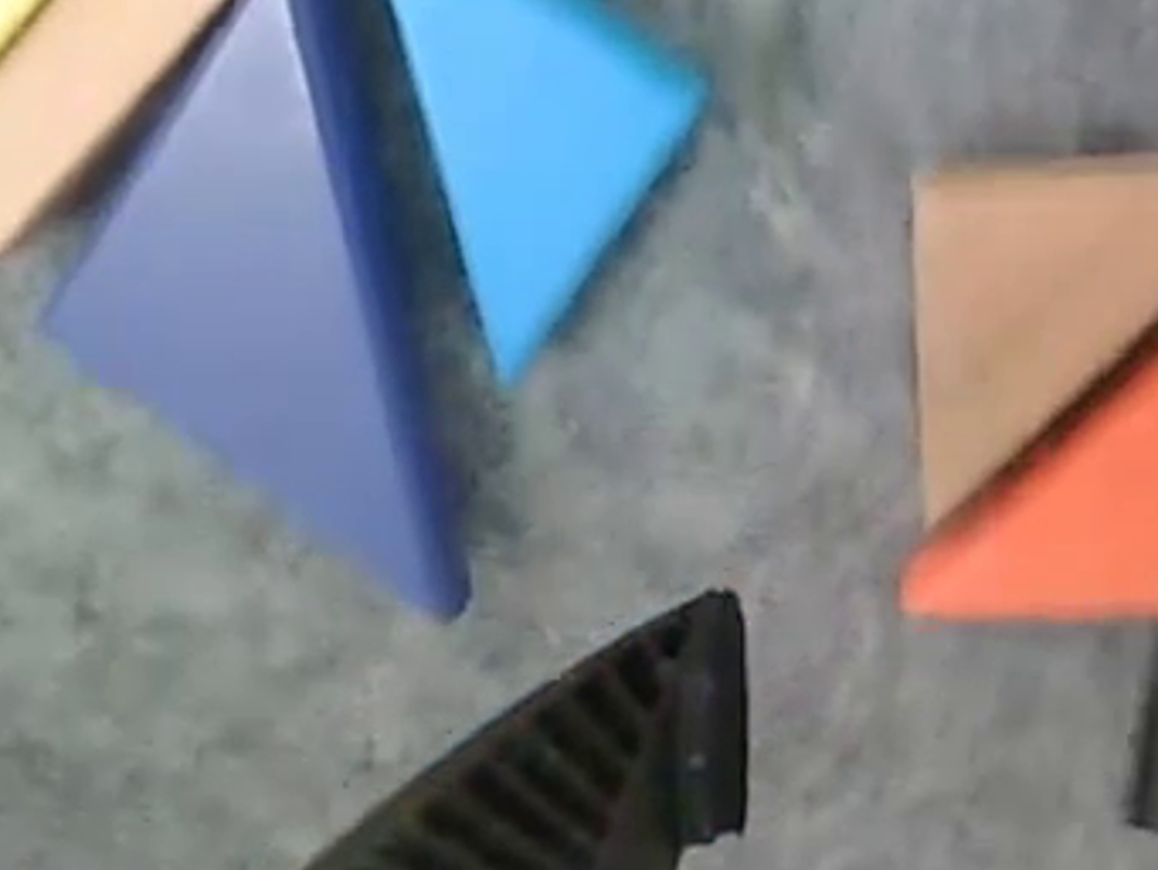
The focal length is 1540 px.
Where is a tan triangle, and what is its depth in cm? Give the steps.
Position in the image: (1054, 290)
Edge pixels: (947, 166), (1123, 355)
Apparent size = √((1123 − 947)² + (355 − 166)²) = 258 px
Actual size ≈ 2.5 cm
Distance = focal length × actual size / apparent size = 1540 × 2.5 / 258 = 14.9 cm
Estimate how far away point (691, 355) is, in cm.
15.3
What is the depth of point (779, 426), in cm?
15.6
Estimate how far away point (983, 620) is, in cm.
16.4
